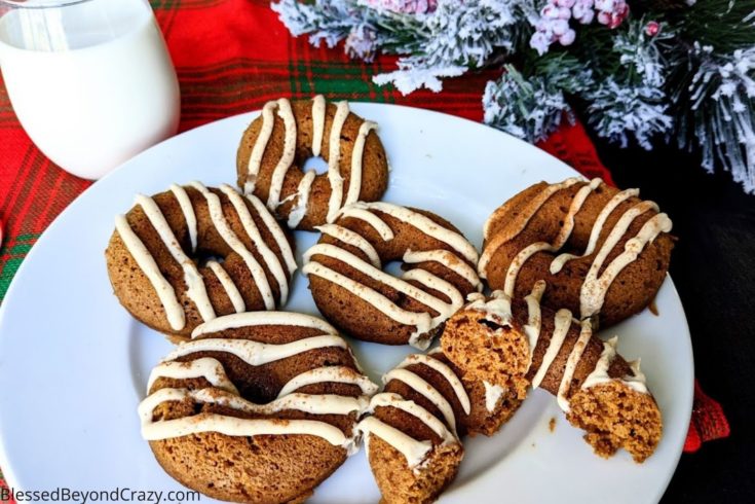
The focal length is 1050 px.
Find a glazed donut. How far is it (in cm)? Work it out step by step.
Pixel: (556, 367)
Edges: (459, 312), (661, 431)
Apparent size = sqrt((661 - 459)^2 + (431 - 312)^2) = 234 px
Actual size ≈ 7.8 cm
Depth = focal length * actual size / apparent size = 1050 * 7.8 / 234 = 35.0 cm
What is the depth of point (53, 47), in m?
0.419
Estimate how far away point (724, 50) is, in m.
0.464
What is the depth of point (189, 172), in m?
0.449
